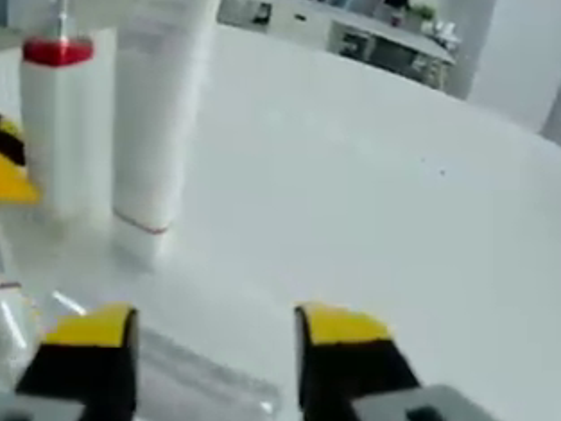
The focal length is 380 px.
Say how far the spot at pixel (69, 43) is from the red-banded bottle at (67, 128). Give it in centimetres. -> 4.9 centimeters
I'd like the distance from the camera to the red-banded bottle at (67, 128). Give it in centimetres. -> 18.1 centimeters
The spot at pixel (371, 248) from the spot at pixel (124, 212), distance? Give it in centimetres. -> 20.2 centimeters
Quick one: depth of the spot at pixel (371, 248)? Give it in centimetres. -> 31.5 centimeters
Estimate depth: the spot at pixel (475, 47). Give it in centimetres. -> 212.3 centimeters
